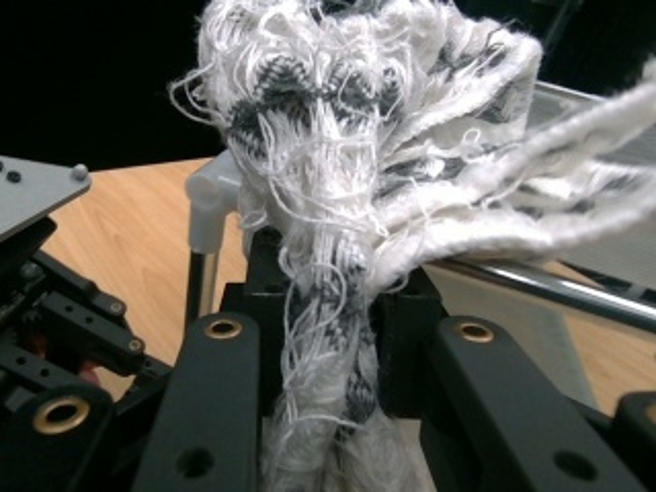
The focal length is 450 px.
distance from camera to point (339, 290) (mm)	80
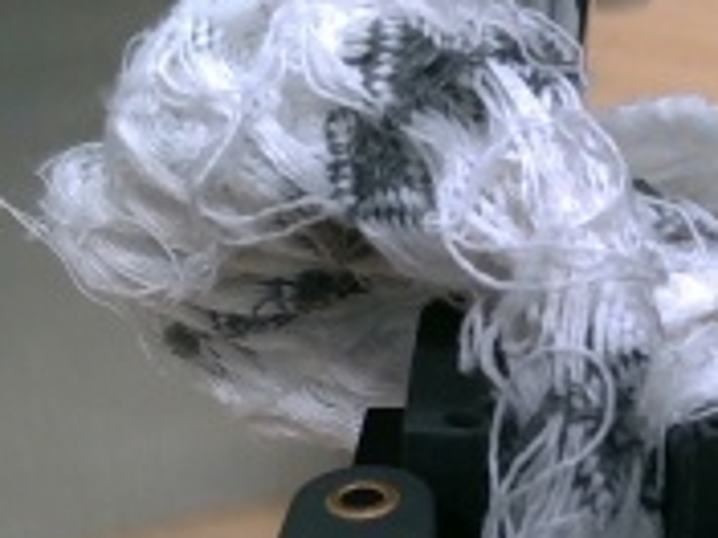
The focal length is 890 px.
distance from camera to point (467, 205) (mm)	85
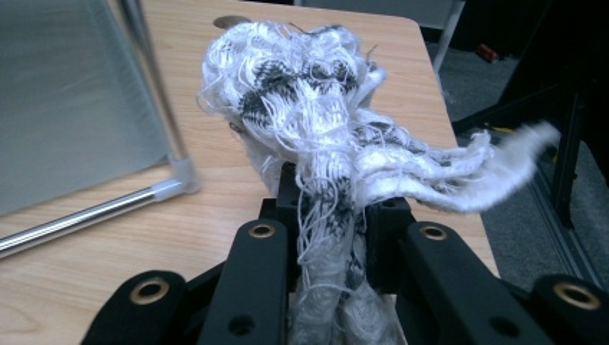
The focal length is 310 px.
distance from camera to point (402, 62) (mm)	350
